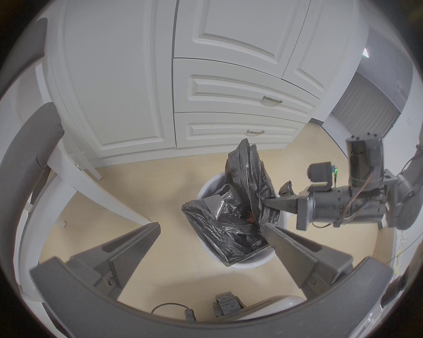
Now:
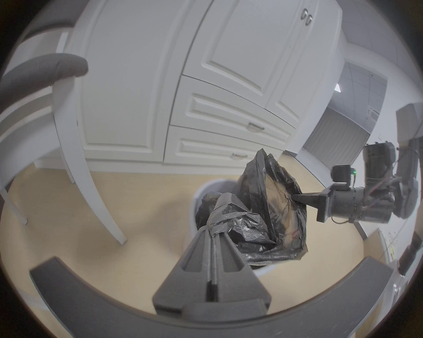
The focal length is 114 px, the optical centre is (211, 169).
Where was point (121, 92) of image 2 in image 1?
[117, 93]
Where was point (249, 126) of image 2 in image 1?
[264, 100]
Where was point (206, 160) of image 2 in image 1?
[219, 139]
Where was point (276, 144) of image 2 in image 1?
[298, 117]
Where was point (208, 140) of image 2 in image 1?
[219, 120]
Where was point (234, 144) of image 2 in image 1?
[249, 121]
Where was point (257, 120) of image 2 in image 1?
[273, 93]
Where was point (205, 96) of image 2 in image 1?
[207, 75]
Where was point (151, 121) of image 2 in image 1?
[155, 113]
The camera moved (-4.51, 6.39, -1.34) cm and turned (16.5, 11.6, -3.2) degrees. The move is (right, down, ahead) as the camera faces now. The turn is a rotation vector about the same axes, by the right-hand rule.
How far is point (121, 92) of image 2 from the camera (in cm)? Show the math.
In image 1: (117, 93)
Lens distortion: too large to triangulate
Depth by eye ≈ 25.8 cm
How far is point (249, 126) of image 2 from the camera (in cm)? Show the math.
In image 1: (264, 100)
Lens distortion: too large to triangulate
Depth by eye ≈ 51.9 cm
